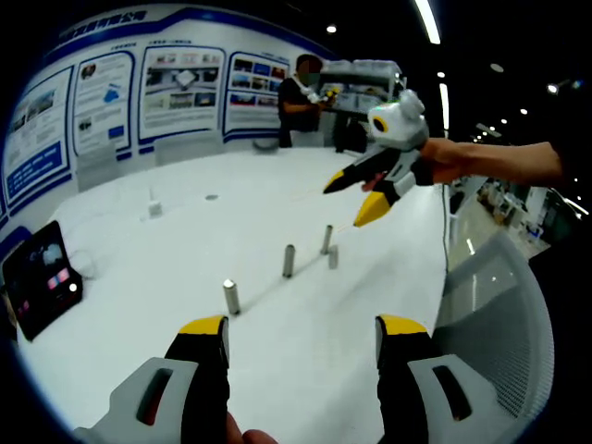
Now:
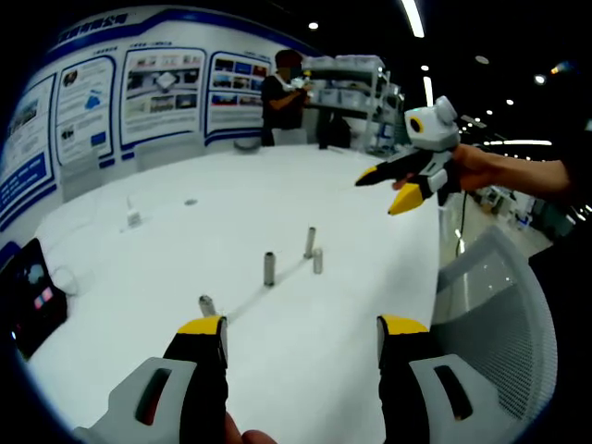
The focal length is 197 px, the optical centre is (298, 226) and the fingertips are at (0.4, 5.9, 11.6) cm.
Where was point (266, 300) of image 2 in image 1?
[283, 291]
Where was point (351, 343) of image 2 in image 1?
[362, 336]
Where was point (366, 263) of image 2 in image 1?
[379, 261]
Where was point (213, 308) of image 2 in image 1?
[236, 292]
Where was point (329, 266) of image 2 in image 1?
[344, 262]
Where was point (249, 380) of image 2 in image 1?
[258, 373]
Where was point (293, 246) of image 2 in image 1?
[310, 242]
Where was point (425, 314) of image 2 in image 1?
[432, 314]
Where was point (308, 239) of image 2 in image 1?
[325, 236]
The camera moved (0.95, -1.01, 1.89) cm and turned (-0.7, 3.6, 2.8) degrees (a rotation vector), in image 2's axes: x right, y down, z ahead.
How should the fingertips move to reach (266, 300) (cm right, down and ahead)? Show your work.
Match in image 1: (283, 291)
Lens distortion: too large to triangulate
Estimated depth ~ 25.2 cm
Right of the camera ~ -4.4 cm
Down from the camera ~ 10.0 cm
From the fingertips = (right, down, depth) - fingertips = (-4.4, 10.0, 25.2) - (0.4, 5.9, 11.6) = (-4.8, 4.1, 13.6) cm
Between the fingers? no
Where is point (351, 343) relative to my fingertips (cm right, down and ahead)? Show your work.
Match in image 1: (362, 336)
Lens distortion: too large to triangulate
Estimated depth ~ 20.3 cm
Right of the camera ~ 6.5 cm
Down from the camera ~ 14.3 cm
From the fingertips = (right, down, depth) - fingertips = (6.5, 14.3, 20.3) - (0.4, 5.9, 11.6) = (6.1, 8.4, 8.7) cm
Between the fingers? no
